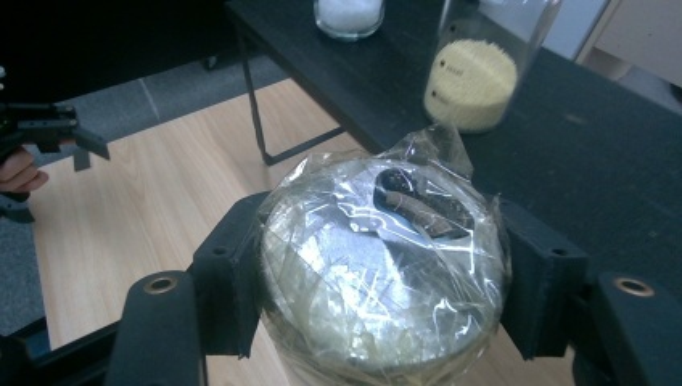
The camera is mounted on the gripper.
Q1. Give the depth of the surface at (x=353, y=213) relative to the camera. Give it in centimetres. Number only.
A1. 9.1

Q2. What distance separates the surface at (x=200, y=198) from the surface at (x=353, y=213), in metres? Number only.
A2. 0.513

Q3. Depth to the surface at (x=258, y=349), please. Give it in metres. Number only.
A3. 0.409

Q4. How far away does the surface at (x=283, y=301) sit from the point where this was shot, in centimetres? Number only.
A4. 8.0

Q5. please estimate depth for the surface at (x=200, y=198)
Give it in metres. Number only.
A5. 0.552

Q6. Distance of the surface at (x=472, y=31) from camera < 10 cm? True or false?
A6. False

